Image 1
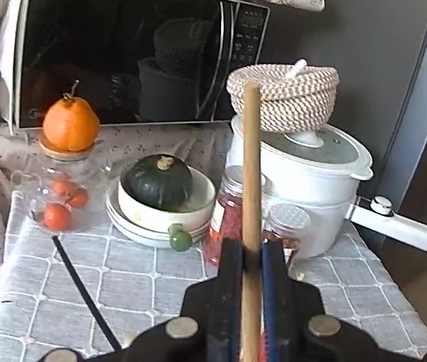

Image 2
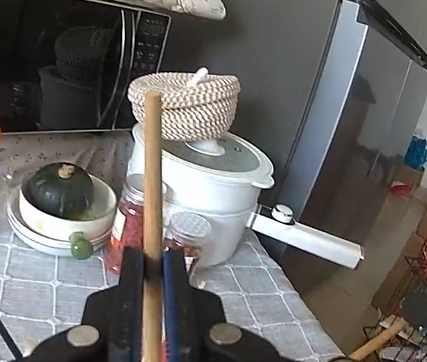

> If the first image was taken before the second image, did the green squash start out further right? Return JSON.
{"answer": "yes"}
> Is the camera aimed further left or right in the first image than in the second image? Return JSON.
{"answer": "left"}
